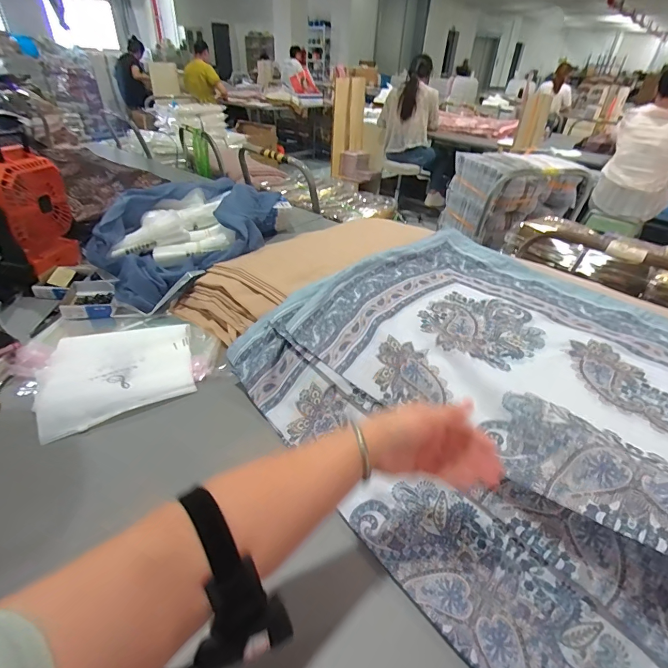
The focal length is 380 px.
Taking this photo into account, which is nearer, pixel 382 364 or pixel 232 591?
pixel 232 591

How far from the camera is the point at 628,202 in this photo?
2213 mm

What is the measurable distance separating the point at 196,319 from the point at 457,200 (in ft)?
4.757

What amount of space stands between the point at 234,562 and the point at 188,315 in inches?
26.07

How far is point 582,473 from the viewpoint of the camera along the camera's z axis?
16.07 inches

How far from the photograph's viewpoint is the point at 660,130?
205.6 cm

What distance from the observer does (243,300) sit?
2.517 ft

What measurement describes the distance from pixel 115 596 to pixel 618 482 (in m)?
0.444

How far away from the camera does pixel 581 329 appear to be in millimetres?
665

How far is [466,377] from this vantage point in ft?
1.822

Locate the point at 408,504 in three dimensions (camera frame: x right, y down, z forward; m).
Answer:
(0.095, 0.219, 0.493)

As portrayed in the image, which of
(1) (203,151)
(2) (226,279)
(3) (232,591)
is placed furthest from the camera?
(1) (203,151)

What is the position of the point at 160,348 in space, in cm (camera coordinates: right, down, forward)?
(-32.9, 2.7, 72.9)

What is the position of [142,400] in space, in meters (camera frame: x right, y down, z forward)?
(-0.317, 0.110, 0.638)

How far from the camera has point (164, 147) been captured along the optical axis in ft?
6.961

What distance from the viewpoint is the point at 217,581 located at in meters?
0.271

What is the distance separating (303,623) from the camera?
395 mm

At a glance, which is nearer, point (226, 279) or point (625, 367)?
point (625, 367)

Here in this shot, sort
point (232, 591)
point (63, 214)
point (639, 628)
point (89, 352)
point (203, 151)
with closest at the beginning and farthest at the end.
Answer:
point (232, 591), point (639, 628), point (89, 352), point (63, 214), point (203, 151)

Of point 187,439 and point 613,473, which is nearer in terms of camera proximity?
point 613,473

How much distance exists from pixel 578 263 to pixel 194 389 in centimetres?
103.0

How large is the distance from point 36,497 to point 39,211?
25.15 inches

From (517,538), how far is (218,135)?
2.432 metres
